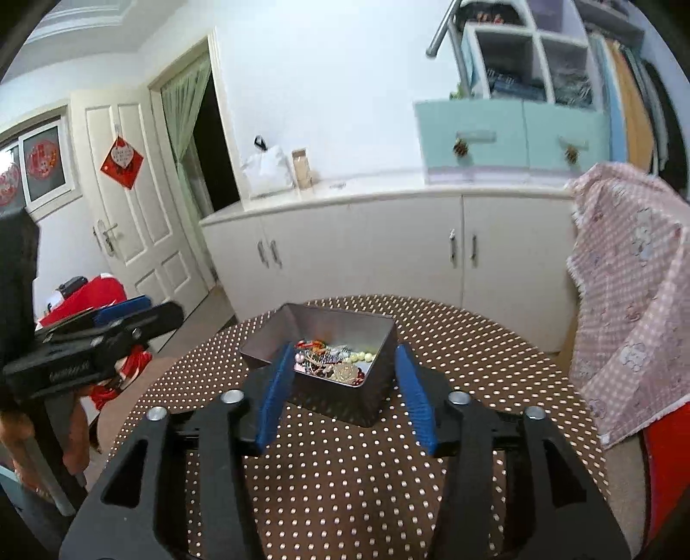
Question: Guess how far the jewelry seen at (334, 362) is from the lens.
A: 538 mm B: 164 mm C: 976 mm D: 297 mm
Answer: D

Question: Guess how far the spot at pixel (218, 297) is from the lens.
A: 2079 mm B: 303 mm C: 1094 mm D: 576 mm
Answer: A

Question: Guess how far the white door seen at (138, 224) is from the lens.
A: 8339 mm B: 4633 mm C: 2574 mm D: 1430 mm
Answer: D

